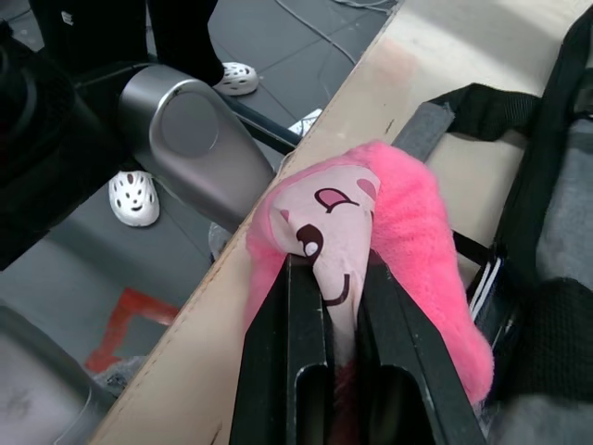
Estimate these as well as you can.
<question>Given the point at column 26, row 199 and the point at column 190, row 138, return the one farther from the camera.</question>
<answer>point at column 190, row 138</answer>
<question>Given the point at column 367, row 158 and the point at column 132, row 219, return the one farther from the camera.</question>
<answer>point at column 132, row 219</answer>
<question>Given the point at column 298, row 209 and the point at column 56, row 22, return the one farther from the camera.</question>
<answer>point at column 56, row 22</answer>
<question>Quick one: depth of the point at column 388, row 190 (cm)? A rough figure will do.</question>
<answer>11</answer>
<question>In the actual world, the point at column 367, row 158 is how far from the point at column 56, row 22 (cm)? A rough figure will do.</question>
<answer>54</answer>
